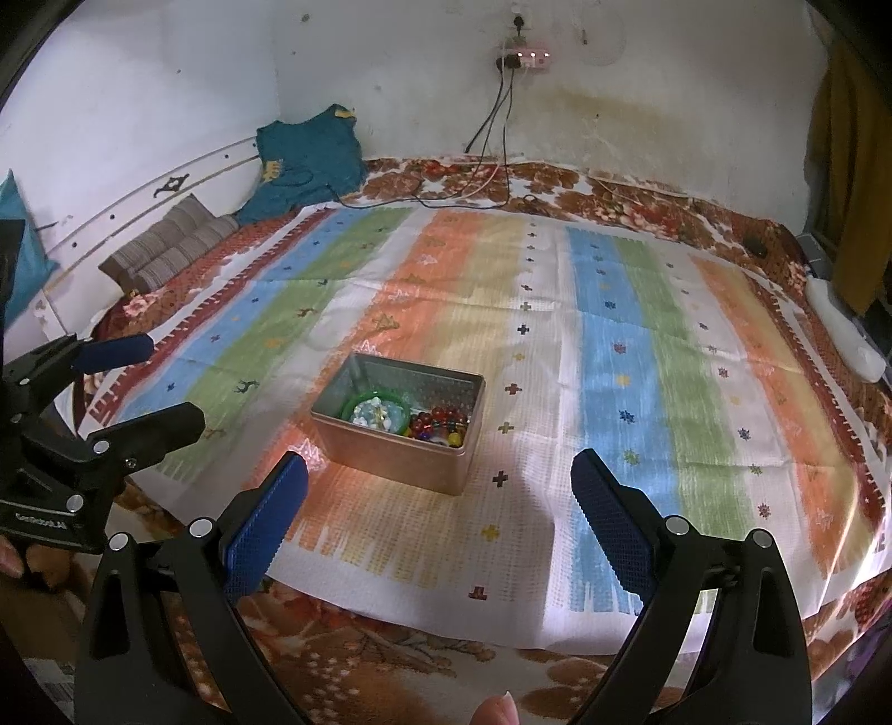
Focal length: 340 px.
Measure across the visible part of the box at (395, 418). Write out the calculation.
Physical size ≈ 11.4 cm
Opposite edges: (384, 477), (407, 361)
Apparent size = sqrt((407 - 384)^2 + (477 - 361)^2) = 118 px
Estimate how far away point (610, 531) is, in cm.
8.0
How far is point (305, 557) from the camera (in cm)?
23.2
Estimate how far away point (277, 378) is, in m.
0.392
